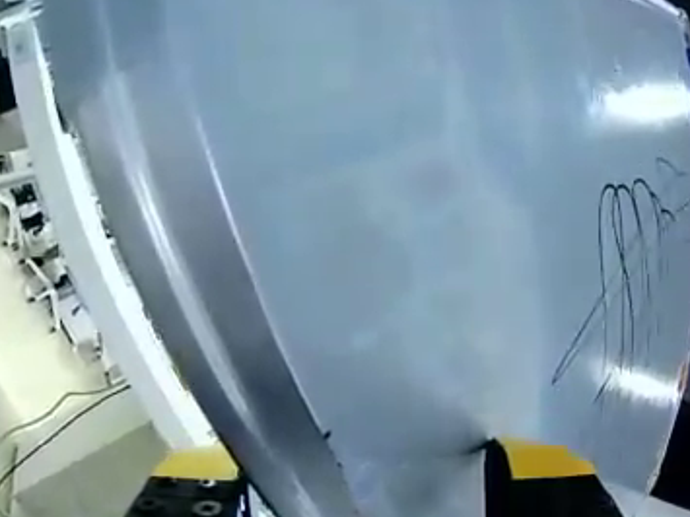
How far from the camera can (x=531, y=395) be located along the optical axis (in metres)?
0.125

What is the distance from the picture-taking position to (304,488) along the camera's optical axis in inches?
2.96

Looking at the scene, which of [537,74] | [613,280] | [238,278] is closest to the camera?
[238,278]

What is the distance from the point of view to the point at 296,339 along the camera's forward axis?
7.2 cm

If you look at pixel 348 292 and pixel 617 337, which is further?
pixel 617 337

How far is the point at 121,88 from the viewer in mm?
49

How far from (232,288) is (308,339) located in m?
0.018

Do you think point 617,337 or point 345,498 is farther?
point 617,337

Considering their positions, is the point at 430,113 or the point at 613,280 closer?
the point at 430,113

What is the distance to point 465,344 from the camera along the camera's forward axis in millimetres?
101

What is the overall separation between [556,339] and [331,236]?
10.1 cm

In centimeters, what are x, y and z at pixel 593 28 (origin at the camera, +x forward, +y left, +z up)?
(12.9, -10.2, 9.7)

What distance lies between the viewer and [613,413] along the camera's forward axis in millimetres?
185

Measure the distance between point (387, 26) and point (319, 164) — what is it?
34 mm

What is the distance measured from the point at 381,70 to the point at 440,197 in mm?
31

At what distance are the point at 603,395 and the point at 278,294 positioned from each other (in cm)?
18.5

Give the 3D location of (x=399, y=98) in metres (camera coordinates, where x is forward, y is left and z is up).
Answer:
(0.079, -0.011, 0.033)

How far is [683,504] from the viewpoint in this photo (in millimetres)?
1468

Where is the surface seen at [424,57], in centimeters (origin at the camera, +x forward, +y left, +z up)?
(8.2, -1.7, 4.4)

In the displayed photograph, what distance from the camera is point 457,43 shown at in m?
0.087

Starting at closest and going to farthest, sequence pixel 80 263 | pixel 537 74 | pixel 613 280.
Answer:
pixel 537 74 → pixel 613 280 → pixel 80 263

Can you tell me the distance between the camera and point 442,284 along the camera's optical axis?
0.093 metres

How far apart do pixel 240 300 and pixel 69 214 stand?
0.279 m
